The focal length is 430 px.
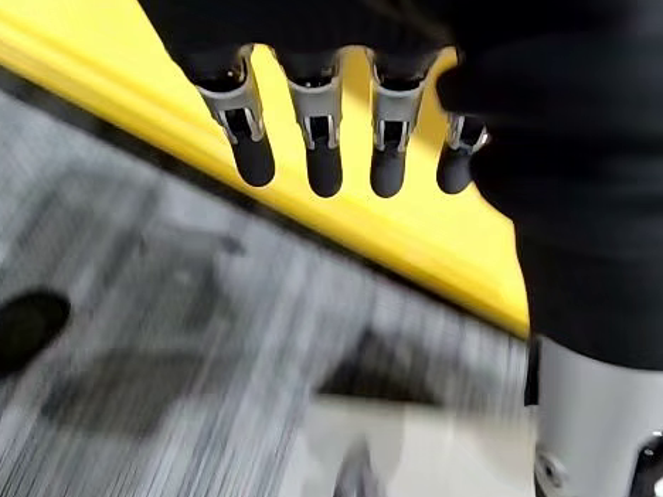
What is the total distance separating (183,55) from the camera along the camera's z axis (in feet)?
0.299

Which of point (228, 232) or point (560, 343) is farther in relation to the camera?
point (228, 232)

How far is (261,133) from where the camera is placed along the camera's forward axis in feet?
0.524

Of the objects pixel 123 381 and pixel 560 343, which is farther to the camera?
pixel 123 381

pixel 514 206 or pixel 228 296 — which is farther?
pixel 228 296

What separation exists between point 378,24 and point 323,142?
0.105 m

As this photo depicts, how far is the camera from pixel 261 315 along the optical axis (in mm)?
625

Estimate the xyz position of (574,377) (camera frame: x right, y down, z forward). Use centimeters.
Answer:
(4.1, 2.2, 6.7)

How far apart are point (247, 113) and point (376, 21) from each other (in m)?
0.076

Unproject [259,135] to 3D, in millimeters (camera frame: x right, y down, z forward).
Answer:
(-25, -40, 160)

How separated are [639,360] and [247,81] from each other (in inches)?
4.44

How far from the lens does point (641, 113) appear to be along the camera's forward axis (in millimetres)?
43

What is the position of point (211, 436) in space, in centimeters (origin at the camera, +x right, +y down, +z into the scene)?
(-15.4, 24.3, 55.1)

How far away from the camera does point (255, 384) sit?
1.943ft

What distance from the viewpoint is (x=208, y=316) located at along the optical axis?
60.3 centimetres

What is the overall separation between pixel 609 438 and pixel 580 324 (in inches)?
0.98

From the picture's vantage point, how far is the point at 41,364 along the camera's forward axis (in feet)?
1.724

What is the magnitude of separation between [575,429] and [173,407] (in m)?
0.565

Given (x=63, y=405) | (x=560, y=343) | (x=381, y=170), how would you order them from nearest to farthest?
(x=560, y=343) → (x=381, y=170) → (x=63, y=405)

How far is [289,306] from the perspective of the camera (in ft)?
2.105

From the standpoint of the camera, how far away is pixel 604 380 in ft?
0.206

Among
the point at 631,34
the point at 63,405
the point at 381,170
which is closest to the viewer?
the point at 631,34

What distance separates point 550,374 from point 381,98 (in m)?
0.106
